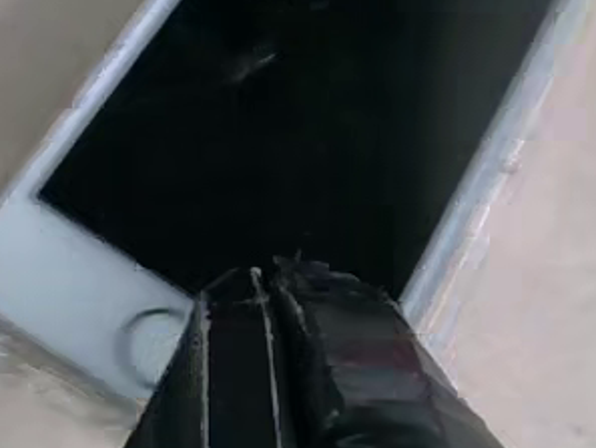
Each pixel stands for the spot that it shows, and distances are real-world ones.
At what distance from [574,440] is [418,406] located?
63mm

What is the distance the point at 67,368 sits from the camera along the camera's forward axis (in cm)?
9.8

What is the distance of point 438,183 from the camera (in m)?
0.116

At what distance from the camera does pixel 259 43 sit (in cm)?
11.4

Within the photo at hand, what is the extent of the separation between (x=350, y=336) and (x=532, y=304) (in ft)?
0.187

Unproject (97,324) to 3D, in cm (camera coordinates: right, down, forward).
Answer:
(-2.6, 1.3, 9.8)

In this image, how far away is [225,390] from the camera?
0.220 feet

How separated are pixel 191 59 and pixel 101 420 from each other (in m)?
0.051

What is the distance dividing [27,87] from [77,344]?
0.039 meters

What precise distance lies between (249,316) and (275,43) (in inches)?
1.94

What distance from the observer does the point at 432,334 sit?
0.116 metres

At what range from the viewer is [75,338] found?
97 millimetres

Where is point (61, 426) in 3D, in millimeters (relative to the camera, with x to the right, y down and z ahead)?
(-31, 27, 100)

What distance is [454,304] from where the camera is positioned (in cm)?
11.8

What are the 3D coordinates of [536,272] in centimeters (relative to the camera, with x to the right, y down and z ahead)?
(3.5, 0.7, 12.3)

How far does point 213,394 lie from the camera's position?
0.218 ft

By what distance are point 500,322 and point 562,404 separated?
1.5 centimetres

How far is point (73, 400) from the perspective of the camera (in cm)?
10.1
